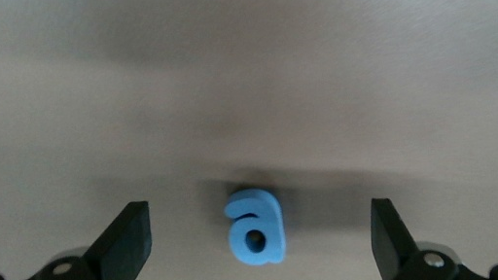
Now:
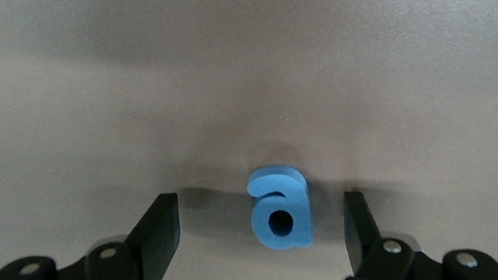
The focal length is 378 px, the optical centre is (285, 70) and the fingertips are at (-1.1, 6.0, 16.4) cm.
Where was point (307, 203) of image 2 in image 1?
[280, 221]
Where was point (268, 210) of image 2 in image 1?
[243, 229]
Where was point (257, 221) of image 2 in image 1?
[234, 238]
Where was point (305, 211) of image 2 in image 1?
[278, 229]
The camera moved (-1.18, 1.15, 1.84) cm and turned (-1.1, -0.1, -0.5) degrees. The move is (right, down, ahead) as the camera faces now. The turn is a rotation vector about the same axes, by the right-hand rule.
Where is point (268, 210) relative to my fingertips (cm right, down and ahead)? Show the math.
Same point in image 1: (243, 229)
Lens distortion: small
Corrected for the turn = (243, 229) rotated by (1.1, 0.1, 0.5) degrees = (243, 220)
Parallax in x = 243 - 268 = -25 px
Pixels from centre = 243 - 285 = -42 px
Depth = (focal length * move right - pixels from centre * move ahead) / parallax = (378 * (-1.18) - (-42) * 1.84) / (-25) = (-446.04 - (-77.28)) / (-25) = -368.76 / (-25) = 14.8 cm
Right of the camera = (x - centre x) * depth / focal length = (268 - 285) * 14.8 / 378 = -0.7 cm
Down from the camera = (y - centre y) * depth / focal length = (210 - 70) * 14.8 / 378 = 5.5 cm
Offset = (right, down, depth) - fingertips = (-0.7, 5.5, 14.8) - (-1.1, 6.0, 16.4) = (0.4, -0.5, -1.6) cm
Between the fingers? yes
